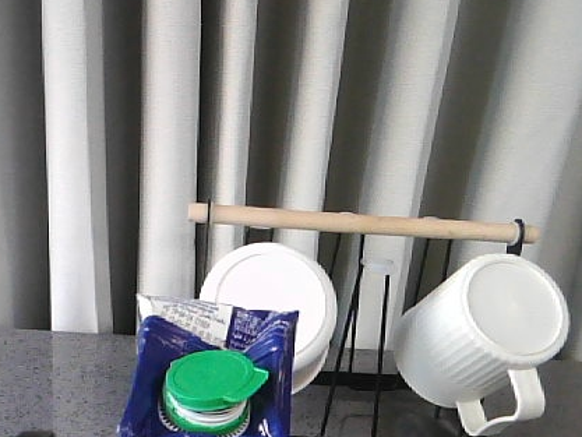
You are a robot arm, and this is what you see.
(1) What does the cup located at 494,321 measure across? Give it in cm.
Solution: 11.4 cm
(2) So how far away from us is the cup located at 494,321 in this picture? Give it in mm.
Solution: 422 mm
